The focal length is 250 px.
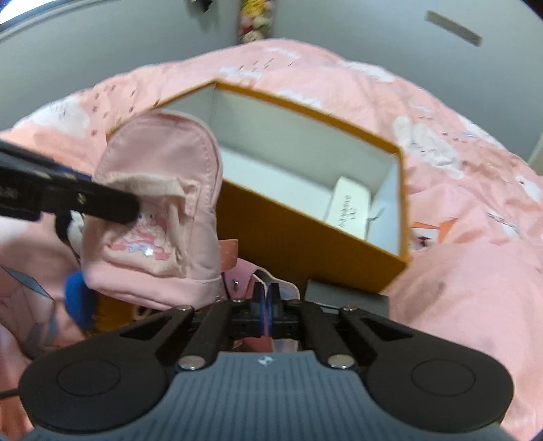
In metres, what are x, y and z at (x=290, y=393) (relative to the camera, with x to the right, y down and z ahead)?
(0.004, 0.034, 0.044)

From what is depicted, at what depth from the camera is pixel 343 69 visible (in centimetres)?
54.9

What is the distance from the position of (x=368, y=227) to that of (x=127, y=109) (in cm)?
56.4

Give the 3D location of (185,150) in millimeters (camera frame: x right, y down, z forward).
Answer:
(-50, -47, 142)

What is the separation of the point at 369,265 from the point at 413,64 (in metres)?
1.956

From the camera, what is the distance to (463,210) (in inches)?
12.78

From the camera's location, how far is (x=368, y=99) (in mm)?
477

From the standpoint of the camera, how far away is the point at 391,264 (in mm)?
177

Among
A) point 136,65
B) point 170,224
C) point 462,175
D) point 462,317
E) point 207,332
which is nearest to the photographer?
point 207,332

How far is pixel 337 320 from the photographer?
8.9 centimetres

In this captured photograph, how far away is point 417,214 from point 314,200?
0.162m

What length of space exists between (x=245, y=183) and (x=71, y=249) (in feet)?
0.833

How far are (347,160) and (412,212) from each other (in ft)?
0.415

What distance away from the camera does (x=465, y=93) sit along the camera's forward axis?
1215mm

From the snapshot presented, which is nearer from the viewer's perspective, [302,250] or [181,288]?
[181,288]

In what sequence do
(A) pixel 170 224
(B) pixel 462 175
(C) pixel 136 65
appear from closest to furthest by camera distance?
(A) pixel 170 224, (B) pixel 462 175, (C) pixel 136 65

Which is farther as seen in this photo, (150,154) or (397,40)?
(397,40)

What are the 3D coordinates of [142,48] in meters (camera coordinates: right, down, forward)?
(-0.802, -1.154, 1.162)

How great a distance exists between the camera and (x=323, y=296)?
0.652 ft

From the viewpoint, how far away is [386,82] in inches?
32.62

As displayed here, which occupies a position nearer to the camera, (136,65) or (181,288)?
(181,288)

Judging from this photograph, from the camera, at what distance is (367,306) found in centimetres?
19.5

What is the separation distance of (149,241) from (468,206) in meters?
0.446
